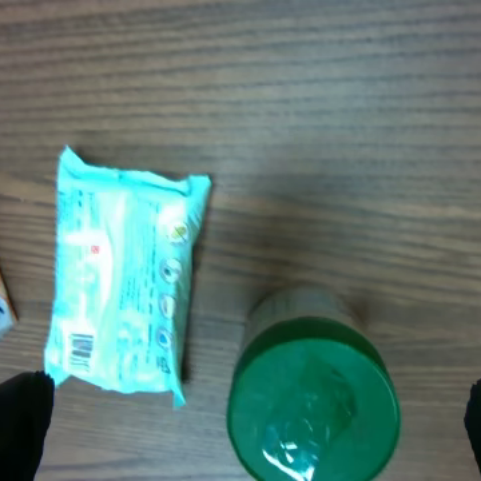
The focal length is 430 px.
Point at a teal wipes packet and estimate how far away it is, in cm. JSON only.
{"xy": [130, 213], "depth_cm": 21.3}
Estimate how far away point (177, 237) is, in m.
0.213
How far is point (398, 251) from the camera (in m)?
0.235
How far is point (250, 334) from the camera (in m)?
0.192
